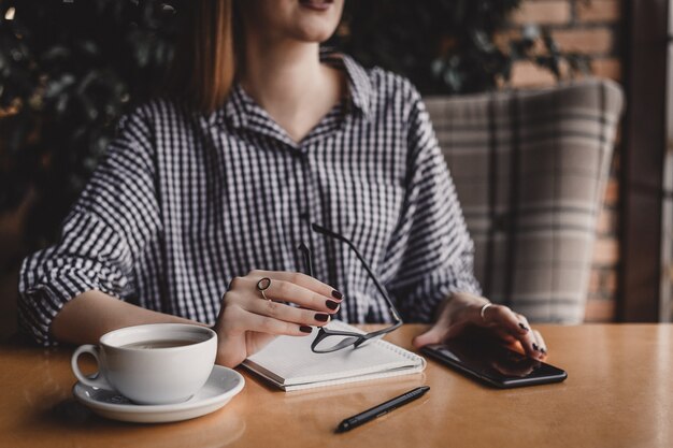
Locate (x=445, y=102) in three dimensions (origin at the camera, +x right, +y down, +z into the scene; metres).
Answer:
(0.22, -0.25, 1.44)

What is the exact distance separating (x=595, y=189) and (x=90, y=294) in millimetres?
964

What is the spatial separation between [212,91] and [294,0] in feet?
0.67

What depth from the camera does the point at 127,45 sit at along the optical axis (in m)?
1.67

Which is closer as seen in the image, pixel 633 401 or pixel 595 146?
pixel 633 401

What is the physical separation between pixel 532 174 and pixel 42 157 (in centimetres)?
116

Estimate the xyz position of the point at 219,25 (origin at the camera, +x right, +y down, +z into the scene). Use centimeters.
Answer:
(-20, -34, 120)

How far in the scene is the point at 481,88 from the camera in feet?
6.08

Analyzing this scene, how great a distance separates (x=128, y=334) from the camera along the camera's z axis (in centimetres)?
61

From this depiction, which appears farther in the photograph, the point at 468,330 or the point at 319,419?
the point at 468,330

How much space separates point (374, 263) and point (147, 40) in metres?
0.83

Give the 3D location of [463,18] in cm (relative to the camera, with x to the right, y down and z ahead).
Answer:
(34, -54, 185)

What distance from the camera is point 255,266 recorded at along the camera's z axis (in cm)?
115

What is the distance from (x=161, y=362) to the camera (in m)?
0.55

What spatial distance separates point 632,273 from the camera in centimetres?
201

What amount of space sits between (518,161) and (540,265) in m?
0.21

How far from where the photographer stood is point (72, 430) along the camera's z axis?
0.55m

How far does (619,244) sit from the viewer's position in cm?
204

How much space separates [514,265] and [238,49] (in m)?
0.68

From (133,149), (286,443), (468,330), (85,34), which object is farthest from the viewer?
(85,34)

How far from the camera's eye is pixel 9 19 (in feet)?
5.30

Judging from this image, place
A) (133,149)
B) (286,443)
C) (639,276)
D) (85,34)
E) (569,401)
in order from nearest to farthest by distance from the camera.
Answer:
(286,443) < (569,401) < (133,149) < (85,34) < (639,276)

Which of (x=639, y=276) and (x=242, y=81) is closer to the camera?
(x=242, y=81)
